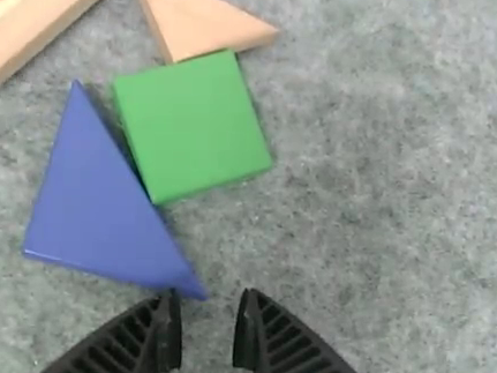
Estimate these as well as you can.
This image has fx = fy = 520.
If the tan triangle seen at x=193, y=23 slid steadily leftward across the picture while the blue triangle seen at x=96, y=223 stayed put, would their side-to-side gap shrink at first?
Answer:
yes
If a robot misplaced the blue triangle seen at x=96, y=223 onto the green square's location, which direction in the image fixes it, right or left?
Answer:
left
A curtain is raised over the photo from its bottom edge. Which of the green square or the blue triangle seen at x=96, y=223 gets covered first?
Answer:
the blue triangle
